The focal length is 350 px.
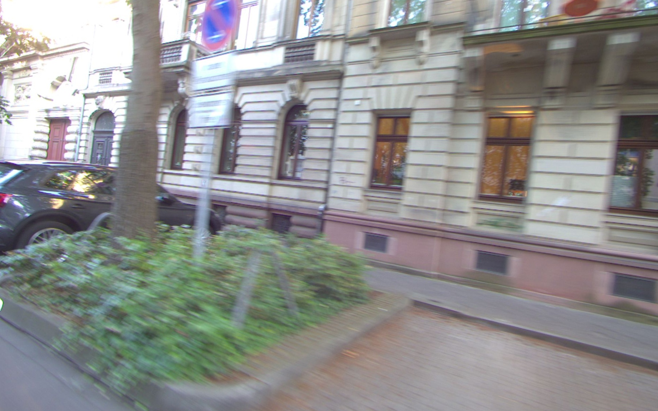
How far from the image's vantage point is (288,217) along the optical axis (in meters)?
10.3

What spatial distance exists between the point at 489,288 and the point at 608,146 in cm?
335

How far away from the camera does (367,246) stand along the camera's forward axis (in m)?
8.59

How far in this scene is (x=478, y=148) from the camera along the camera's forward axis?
7592mm

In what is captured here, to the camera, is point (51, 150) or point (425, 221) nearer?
point (425, 221)

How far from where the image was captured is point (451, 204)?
25.3ft

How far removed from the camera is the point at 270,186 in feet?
34.0

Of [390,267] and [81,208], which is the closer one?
[81,208]

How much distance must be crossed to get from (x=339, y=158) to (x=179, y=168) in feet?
23.0

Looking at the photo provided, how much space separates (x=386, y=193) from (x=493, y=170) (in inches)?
249

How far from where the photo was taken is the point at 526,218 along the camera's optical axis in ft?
23.3

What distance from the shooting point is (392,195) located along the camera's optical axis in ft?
27.5

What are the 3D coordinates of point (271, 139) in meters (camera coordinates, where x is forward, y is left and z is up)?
(10.49, 1.73, 1.90)

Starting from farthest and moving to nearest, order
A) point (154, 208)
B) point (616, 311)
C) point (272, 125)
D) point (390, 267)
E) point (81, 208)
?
1. point (272, 125)
2. point (390, 267)
3. point (616, 311)
4. point (81, 208)
5. point (154, 208)

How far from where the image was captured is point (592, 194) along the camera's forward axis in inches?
257

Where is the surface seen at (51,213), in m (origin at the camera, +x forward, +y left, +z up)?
(5.23, 4.17, -0.11)

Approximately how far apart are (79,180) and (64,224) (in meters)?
0.73

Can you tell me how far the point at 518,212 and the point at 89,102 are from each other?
17519 mm

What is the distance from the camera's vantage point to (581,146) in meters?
6.64

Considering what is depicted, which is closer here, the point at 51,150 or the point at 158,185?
the point at 158,185

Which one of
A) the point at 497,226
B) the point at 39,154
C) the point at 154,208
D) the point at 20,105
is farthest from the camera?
the point at 20,105

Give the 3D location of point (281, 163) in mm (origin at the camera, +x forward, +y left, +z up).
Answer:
(10620, 1438, 1216)

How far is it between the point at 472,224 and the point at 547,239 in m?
1.43
